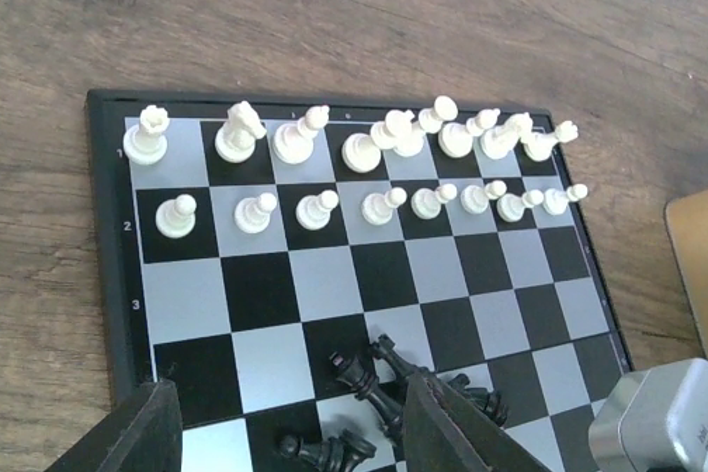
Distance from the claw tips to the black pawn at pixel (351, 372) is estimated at 139 millimetres.
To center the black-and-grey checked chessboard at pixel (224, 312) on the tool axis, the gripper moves 28 millimetres to the left and 59 millimetres down.
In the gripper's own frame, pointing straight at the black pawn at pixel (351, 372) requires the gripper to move down.
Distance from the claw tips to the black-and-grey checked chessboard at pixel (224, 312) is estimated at 132 millimetres.
